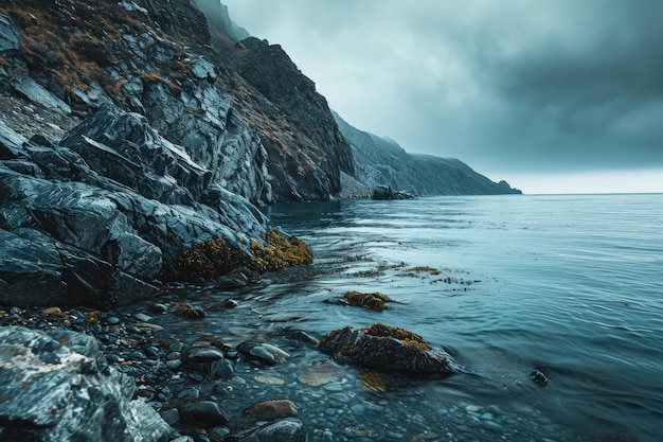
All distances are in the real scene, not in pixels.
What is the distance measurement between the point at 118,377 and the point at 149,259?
34.5 feet

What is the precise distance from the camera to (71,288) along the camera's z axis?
11.3 metres

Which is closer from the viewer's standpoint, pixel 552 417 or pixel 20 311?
pixel 552 417

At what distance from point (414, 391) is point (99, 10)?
85.5 meters

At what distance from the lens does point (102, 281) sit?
12.2 metres

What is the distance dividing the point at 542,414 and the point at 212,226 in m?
16.7

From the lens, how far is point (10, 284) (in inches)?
400

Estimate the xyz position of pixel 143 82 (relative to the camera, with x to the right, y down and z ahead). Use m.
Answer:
(-31.97, -23.59, 58.72)

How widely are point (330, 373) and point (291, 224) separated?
40.8 metres

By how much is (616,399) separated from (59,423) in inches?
417

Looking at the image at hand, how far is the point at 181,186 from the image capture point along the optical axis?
22406mm

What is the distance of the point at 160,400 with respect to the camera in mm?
6621

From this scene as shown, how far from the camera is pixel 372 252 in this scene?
28250 millimetres

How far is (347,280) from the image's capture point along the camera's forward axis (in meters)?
19.2

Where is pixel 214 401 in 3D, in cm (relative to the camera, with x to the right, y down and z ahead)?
(-230, 353, 678)

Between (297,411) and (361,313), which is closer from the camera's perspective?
(297,411)

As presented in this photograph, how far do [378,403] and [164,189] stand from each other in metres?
17.0

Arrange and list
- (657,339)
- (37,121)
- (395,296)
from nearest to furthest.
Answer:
(657,339) < (395,296) < (37,121)

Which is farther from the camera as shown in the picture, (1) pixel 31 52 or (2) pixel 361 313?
(1) pixel 31 52

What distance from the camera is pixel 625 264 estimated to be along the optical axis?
79.5ft

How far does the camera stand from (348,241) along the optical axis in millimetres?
34438

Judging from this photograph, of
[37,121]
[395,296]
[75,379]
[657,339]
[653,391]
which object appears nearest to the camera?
[75,379]

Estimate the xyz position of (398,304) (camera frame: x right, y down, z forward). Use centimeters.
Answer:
(294, 366, 1510)
